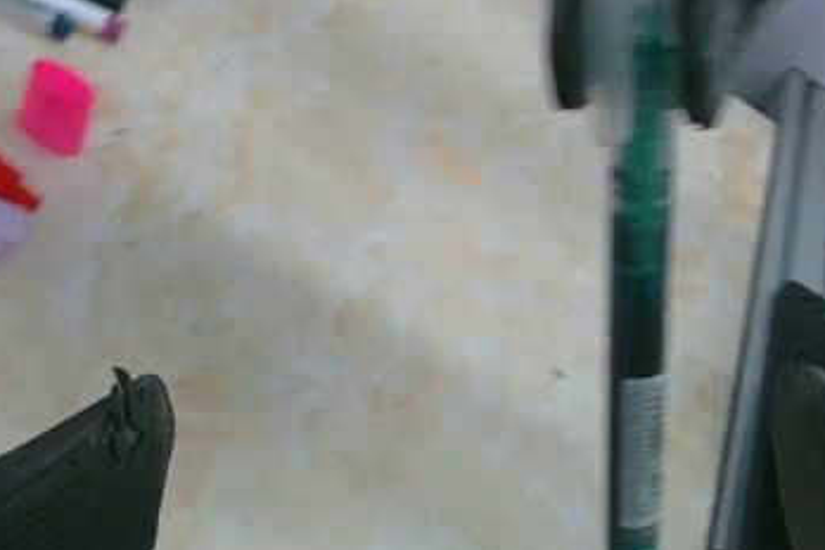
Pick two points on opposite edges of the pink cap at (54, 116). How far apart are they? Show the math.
Real span: about 3.4 cm
Opposite edges: (45, 151), (69, 66)
Span in pixels = sqrt((69 - 45)^2 + (151 - 66)^2) = 88 px
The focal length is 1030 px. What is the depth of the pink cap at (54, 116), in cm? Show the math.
Depth = focal length * real span / span in pixels = 1030 * 3.4 / 88 = 39.8 cm
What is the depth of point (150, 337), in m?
0.362
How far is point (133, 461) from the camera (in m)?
0.128
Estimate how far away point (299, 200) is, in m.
0.432
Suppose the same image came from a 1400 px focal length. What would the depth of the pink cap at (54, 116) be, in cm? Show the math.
Depth = focal length * real span / span in pixels = 1400 * 3.4 / 88 = 54.1 cm
